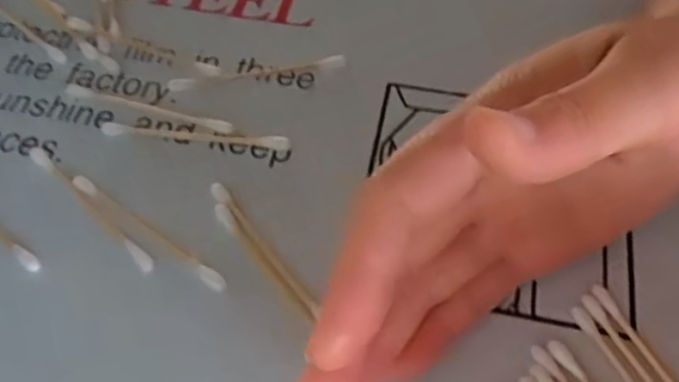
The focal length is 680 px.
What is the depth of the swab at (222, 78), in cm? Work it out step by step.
Endpoints: (167, 86), (346, 60)
Real span ≈ 7.2 cm
Span in pixels = √((346 − 167)² + (86 − 60)²) = 181 px
Depth = focal length × real span ÷ span in pixels = 680 × 7.2 ÷ 181 = 27.0 cm
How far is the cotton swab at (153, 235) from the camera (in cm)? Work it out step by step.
Endpoints: (74, 176), (225, 288)
Real span ≈ 6.4 cm
Span in pixels = √((225 − 74)² + (288 − 176)²) = 188 px
Depth = focal length × real span ÷ span in pixels = 680 × 6.4 ÷ 188 = 23.1 cm
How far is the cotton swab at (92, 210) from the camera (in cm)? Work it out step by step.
Endpoints: (32, 148), (152, 270)
Real span ≈ 6.0 cm
Span in pixels = √((152 − 32)² + (270 − 148)²) = 171 px
Depth = focal length × real span ÷ span in pixels = 680 × 6.0 ÷ 171 = 23.9 cm
